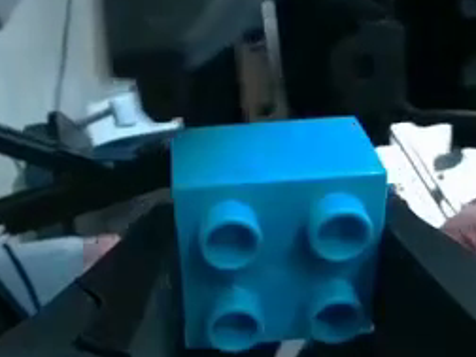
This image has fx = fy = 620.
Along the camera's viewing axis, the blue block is 3 in out.
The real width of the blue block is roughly 1 in.
